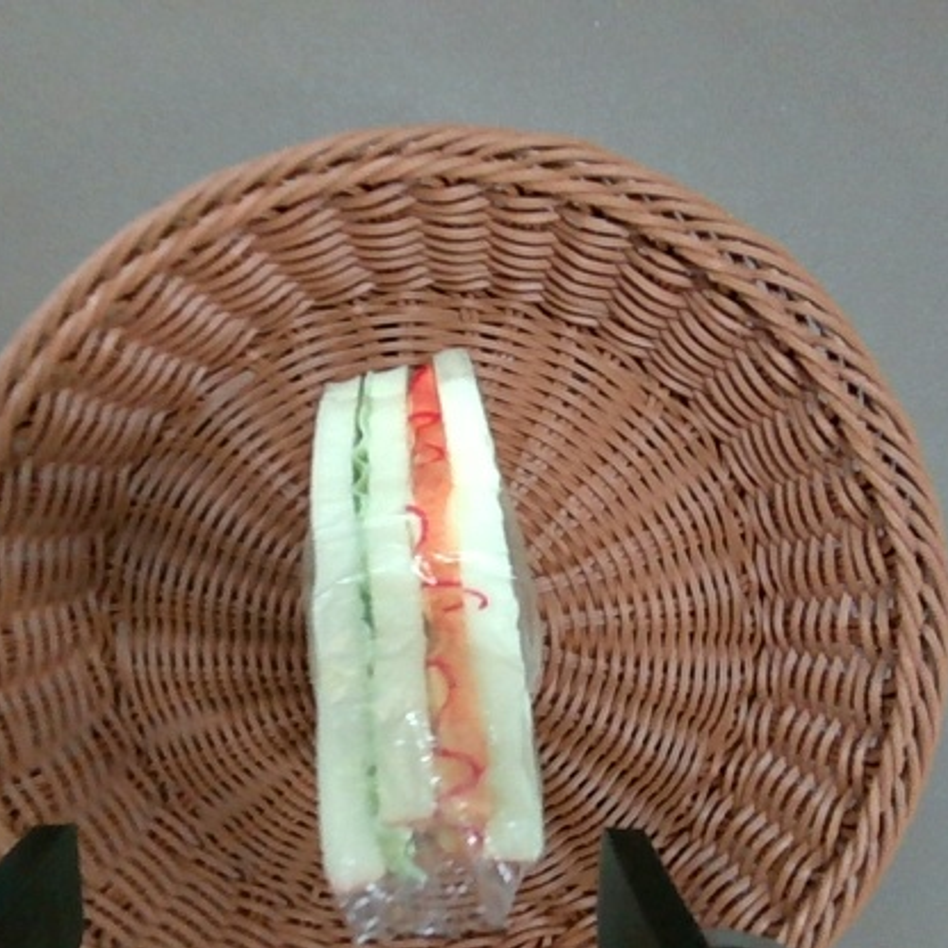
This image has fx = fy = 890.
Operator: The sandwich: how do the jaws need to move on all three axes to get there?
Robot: right by 14 millimeters, up by 28 millimeters, forward by 38 millimeters
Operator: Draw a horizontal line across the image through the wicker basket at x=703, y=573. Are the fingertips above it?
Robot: no
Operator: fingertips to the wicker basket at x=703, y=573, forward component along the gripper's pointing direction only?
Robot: 127 millimeters
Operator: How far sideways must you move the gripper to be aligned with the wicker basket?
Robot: right by 107 millimeters
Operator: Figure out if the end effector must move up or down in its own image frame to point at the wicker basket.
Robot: up
